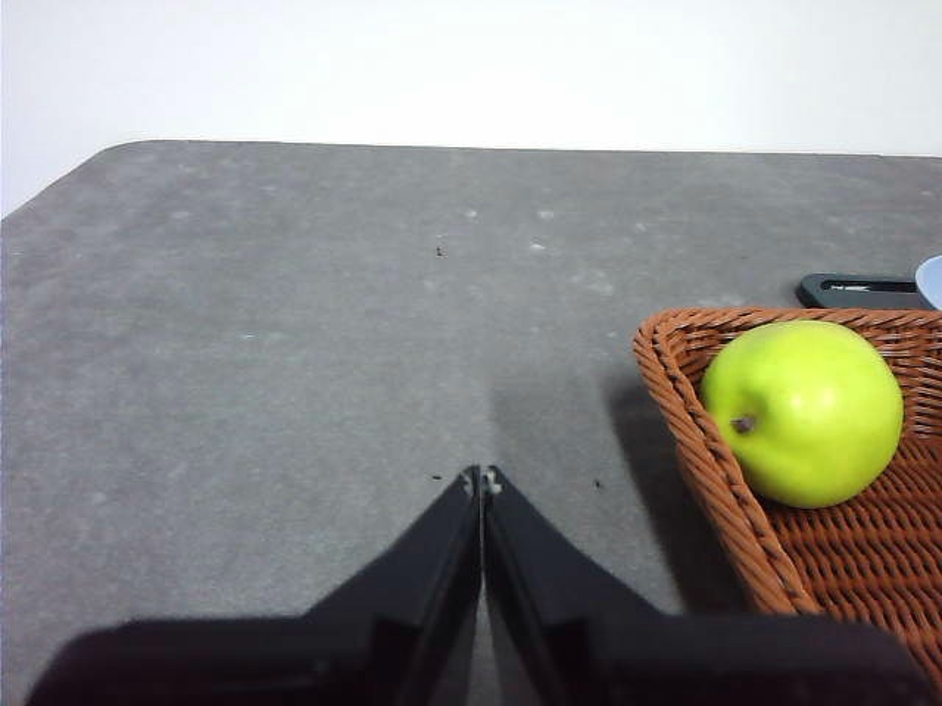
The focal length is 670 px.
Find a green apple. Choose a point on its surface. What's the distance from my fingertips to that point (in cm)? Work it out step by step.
Where the fingertips would meet: pixel (487, 514), depth ~ 12.3 cm
Green apple: pixel (801, 411), depth ~ 23.9 cm
Forward = object depth - fingertip depth = 23.9 - 12.3 = 11.6 cm
Right of the fingertips ~ 11.3 cm
Down from the fingertips ~ -0.9 cm
Distance = sqrt(forward**2 + right**2 + down**2) = sqrt(11.6**2 + 11.3**2 + (-0.9)**2) = 16.2 cm
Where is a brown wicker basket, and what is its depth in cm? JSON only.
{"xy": [691, 427], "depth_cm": 24.0}
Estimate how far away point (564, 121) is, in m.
0.752
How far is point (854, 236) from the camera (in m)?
0.576
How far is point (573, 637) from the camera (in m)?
0.063
